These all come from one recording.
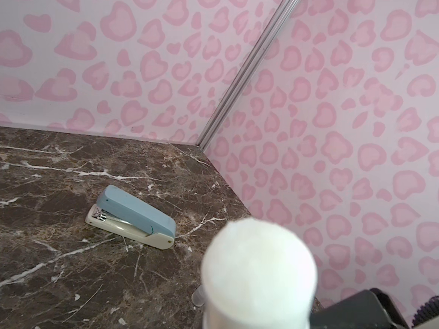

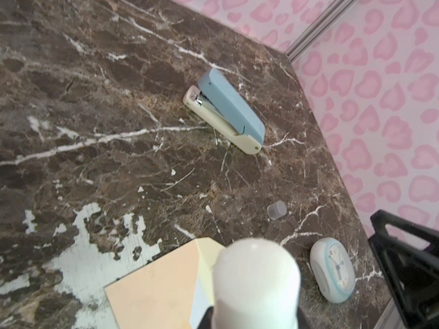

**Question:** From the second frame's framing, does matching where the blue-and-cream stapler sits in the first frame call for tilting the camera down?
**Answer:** no

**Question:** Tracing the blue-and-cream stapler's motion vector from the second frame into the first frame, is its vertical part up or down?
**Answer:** down

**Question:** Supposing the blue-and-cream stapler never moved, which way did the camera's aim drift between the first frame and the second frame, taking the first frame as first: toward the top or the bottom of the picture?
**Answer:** the bottom

